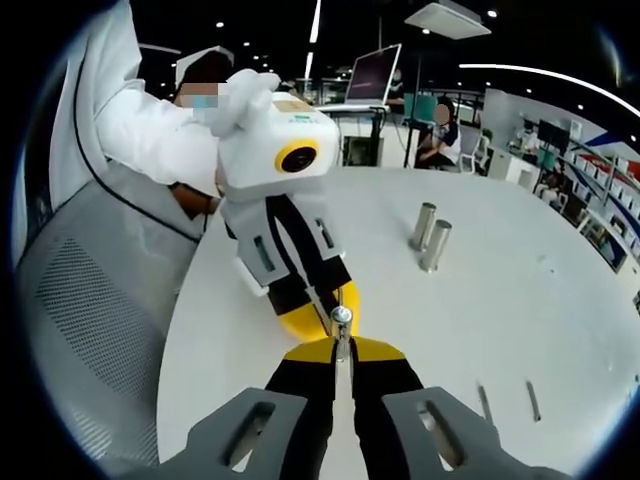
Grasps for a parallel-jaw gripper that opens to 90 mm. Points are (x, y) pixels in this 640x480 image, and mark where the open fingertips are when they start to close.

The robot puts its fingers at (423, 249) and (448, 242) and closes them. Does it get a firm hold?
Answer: Yes

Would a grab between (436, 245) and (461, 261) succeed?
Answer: No

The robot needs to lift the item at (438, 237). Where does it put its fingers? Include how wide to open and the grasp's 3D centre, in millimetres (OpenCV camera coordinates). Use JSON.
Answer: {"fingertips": [[419, 239], [451, 252]], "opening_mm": 42, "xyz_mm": [120, 1, 227]}

